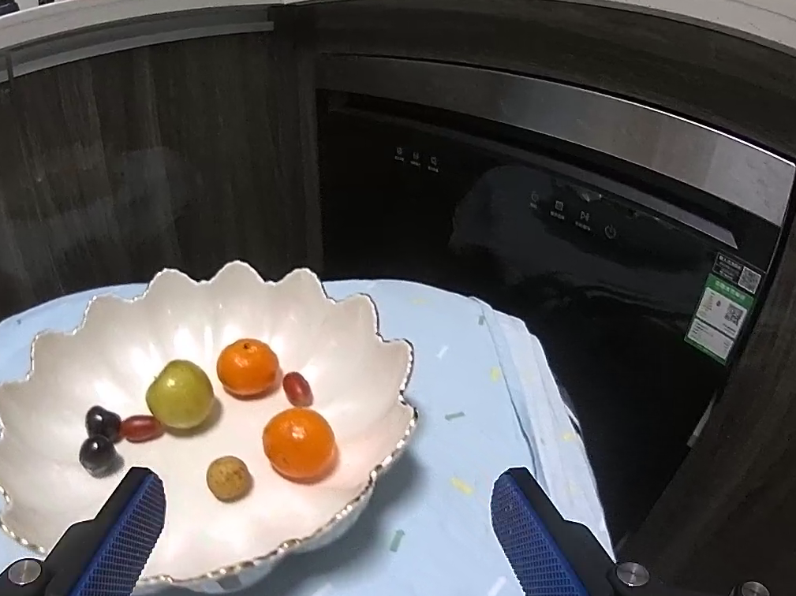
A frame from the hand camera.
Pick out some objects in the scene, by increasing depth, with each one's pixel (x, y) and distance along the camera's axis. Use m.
brown longan fruit: [229, 478]; 0.278 m
blueberry: [98, 455]; 0.293 m
blueberry: [101, 422]; 0.318 m

